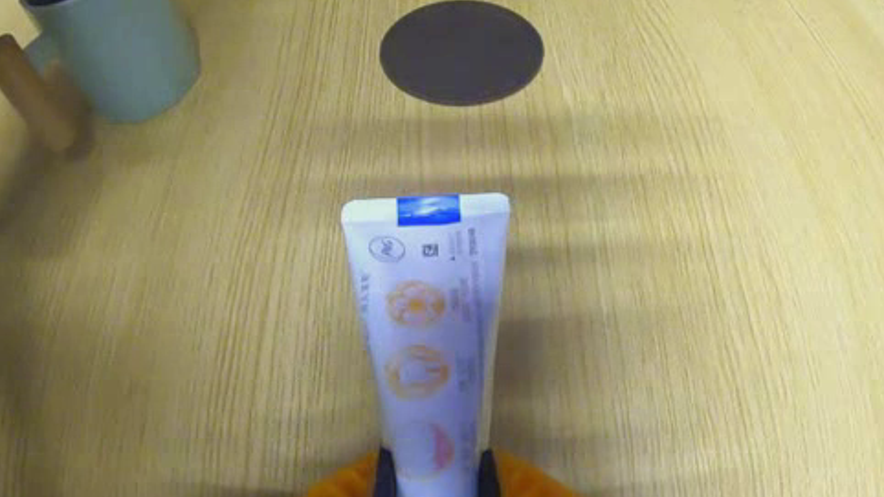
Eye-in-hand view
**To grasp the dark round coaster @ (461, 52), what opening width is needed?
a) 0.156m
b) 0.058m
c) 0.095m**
c

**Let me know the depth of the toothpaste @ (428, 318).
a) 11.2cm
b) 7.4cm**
a

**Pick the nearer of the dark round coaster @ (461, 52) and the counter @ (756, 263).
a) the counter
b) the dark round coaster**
a

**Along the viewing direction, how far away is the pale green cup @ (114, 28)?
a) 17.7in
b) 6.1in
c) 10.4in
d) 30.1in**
c

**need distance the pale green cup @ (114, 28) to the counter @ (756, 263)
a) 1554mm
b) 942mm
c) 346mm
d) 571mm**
c

